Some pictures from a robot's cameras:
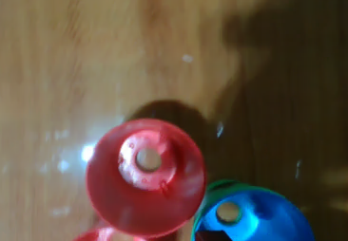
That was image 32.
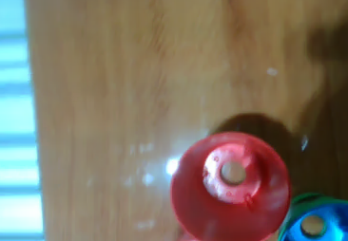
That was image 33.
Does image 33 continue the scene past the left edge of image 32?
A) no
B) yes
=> B
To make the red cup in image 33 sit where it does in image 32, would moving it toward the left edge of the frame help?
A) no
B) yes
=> B
